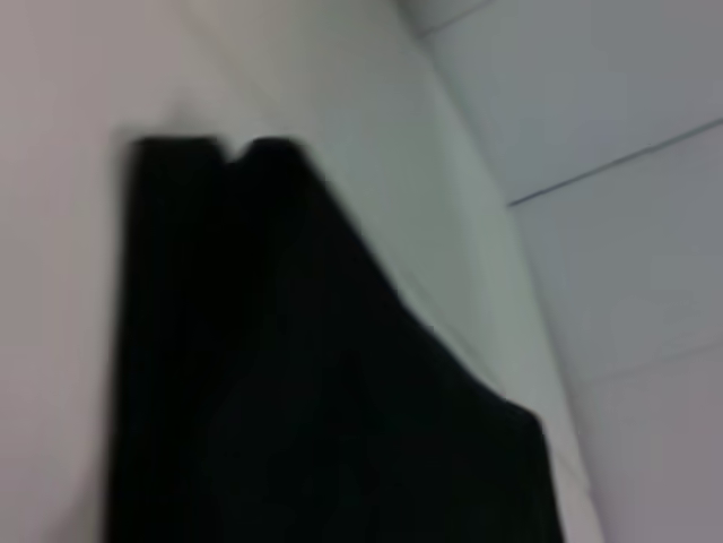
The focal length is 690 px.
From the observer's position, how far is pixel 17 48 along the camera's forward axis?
24.3cm

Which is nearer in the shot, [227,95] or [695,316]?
[227,95]

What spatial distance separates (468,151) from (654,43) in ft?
0.999

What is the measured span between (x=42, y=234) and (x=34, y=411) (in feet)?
0.193

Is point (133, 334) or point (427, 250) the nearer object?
point (133, 334)

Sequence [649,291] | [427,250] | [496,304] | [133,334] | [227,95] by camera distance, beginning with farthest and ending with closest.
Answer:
[649,291]
[496,304]
[427,250]
[227,95]
[133,334]

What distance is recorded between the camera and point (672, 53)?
102.9cm

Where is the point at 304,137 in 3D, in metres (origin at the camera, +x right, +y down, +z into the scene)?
(-0.034, -0.094, 0.469)

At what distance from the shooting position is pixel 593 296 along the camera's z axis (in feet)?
3.545

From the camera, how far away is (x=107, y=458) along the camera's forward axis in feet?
0.689

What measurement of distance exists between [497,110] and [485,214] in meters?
0.192

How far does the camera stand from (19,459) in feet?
0.600

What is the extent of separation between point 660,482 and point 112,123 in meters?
0.880

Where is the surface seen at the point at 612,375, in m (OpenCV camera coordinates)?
(0.379, 0.146, 1.014)

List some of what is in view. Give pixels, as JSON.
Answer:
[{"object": "shirt", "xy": [284, 375]}]

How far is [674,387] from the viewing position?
963mm

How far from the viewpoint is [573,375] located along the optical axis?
3.422 ft

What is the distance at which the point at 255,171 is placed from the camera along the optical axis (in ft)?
1.157
